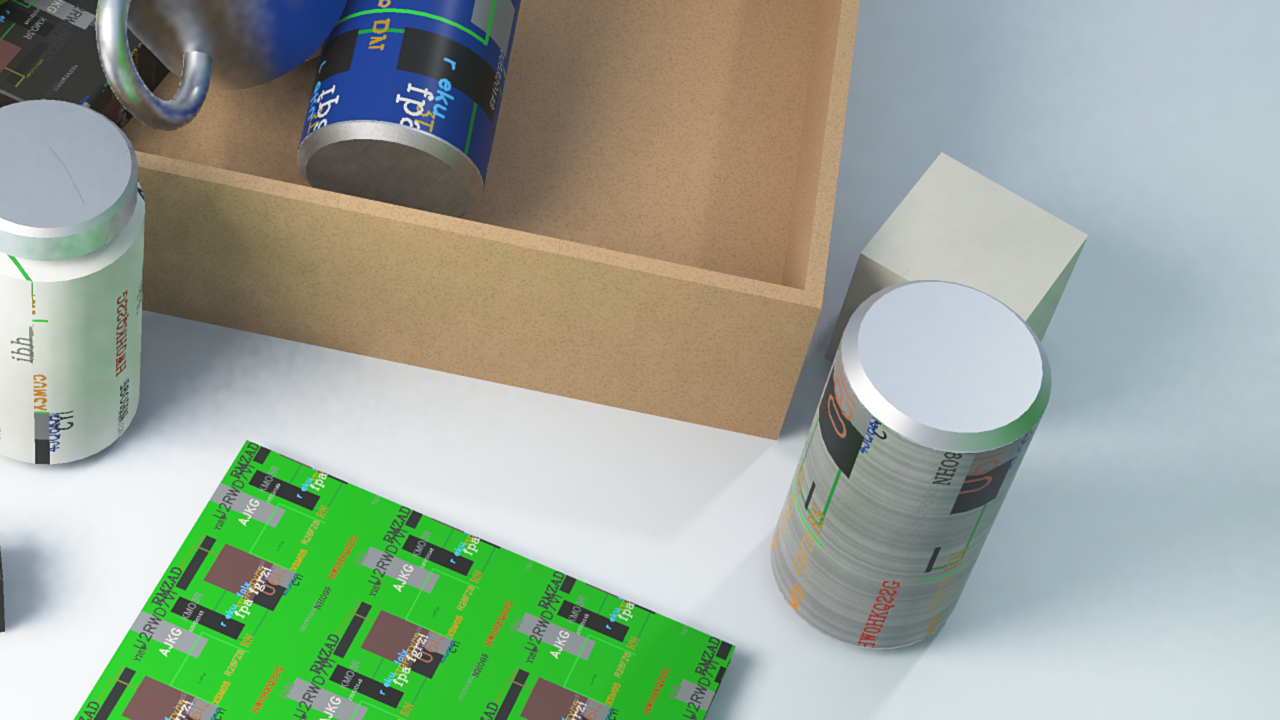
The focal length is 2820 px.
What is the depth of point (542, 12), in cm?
109.0
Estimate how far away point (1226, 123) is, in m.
1.117
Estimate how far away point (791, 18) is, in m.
1.110
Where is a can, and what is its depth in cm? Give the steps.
Position in the image: (908, 461)
Endpoints: (812, 423), (1000, 506)
Apparent span = √((1000 - 812)² + (506 - 423)²) = 206 px
Actual span ≈ 6.4 cm
Distance = focal length · actual span / apparent span = 2820 · 6.4 / 206 = 87.6 cm
